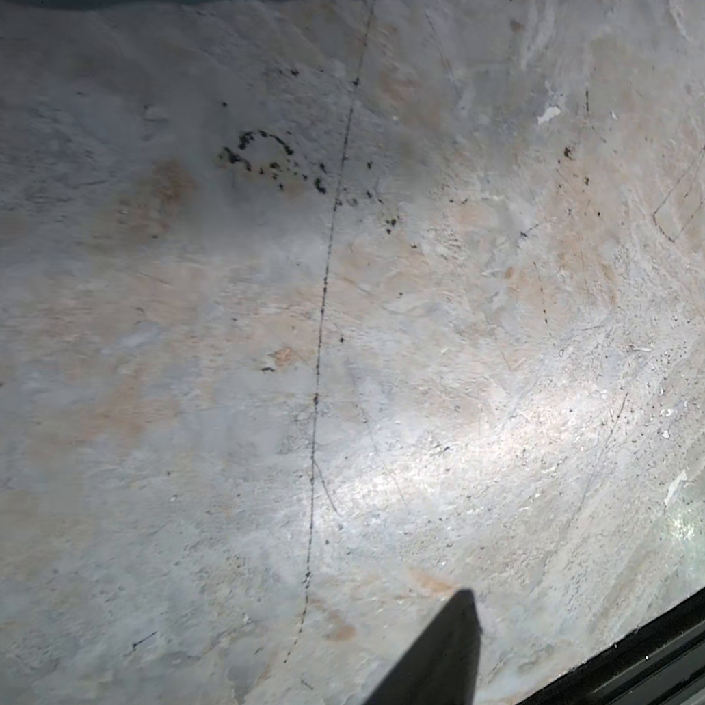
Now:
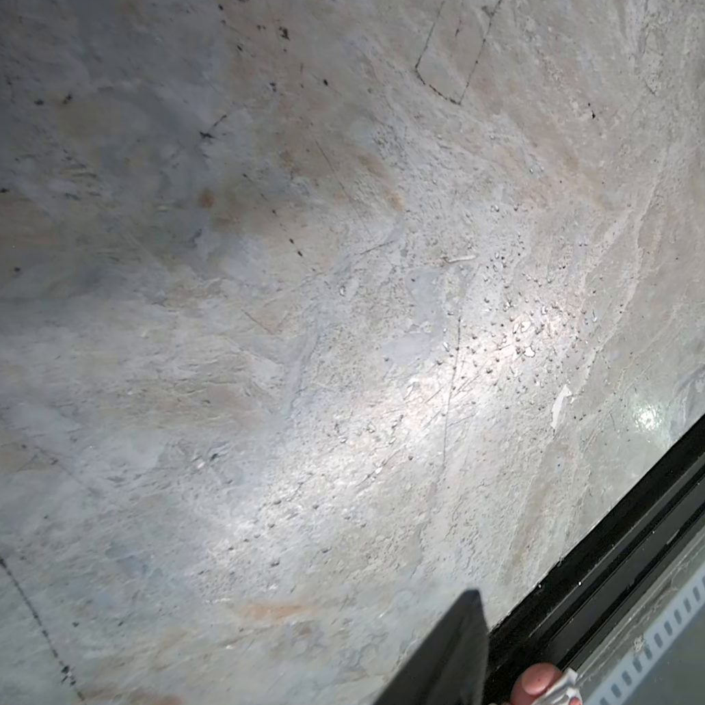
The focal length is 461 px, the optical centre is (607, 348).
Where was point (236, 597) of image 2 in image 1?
[417, 562]
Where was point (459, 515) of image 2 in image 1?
[576, 555]
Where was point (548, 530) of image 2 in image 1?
[635, 595]
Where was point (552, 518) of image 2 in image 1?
[642, 585]
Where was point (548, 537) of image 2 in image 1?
[634, 602]
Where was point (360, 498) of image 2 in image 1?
[518, 513]
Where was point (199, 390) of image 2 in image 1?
[457, 397]
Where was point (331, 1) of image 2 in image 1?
[619, 166]
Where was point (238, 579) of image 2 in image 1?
[424, 548]
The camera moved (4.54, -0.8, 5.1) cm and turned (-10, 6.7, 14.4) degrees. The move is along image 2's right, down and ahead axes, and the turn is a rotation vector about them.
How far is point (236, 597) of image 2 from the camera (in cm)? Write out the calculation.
In image 1: (417, 562)
Lens distortion: small, but non-square pixels can throw off triangulation
Depth by eye ≈ 17.4 cm
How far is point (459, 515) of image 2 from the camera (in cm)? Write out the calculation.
In image 1: (576, 555)
Lens distortion: small, but non-square pixels can throw off triangulation
Depth by eye ≈ 22.4 cm
